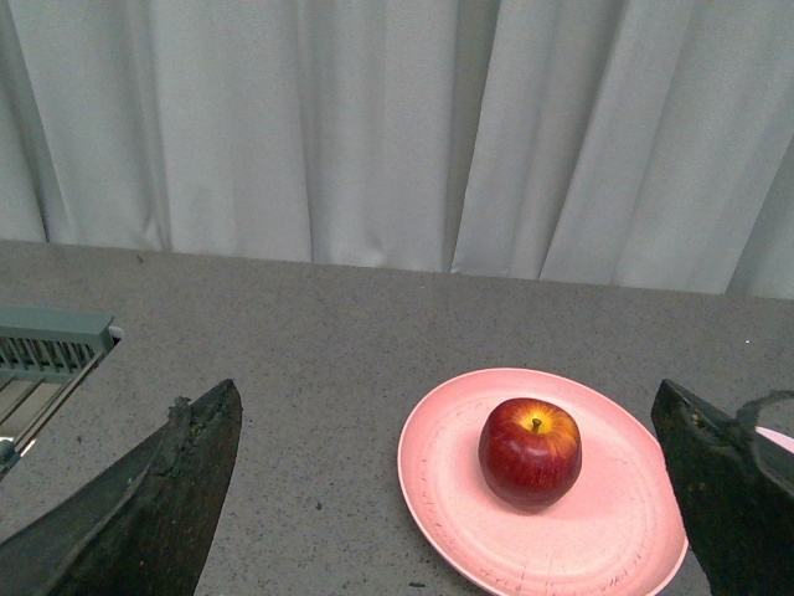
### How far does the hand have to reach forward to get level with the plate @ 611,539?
About 15.4 cm along the axis.

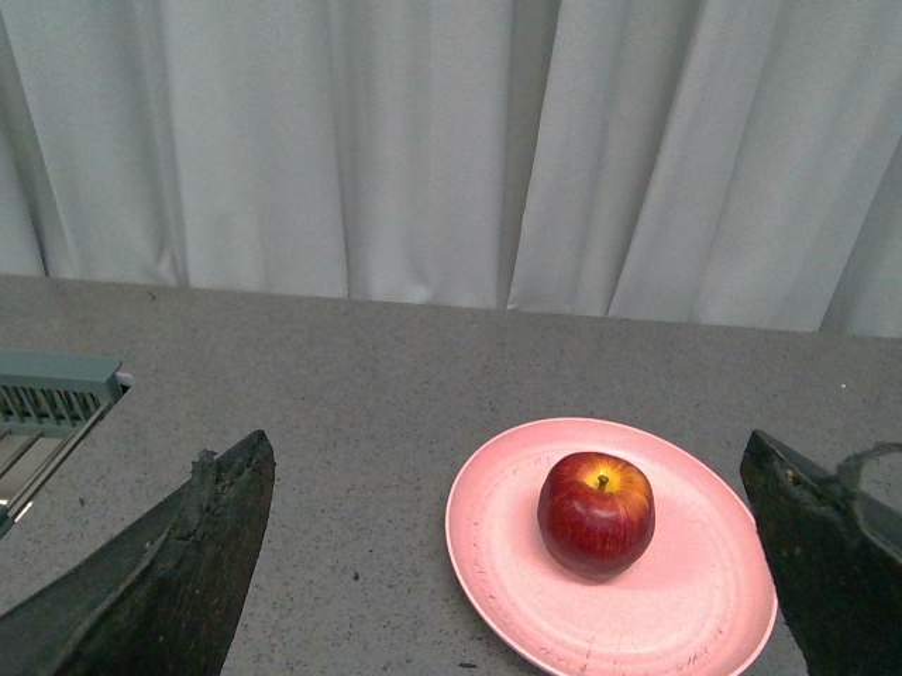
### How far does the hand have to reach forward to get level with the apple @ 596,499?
About 18.2 cm along the axis.

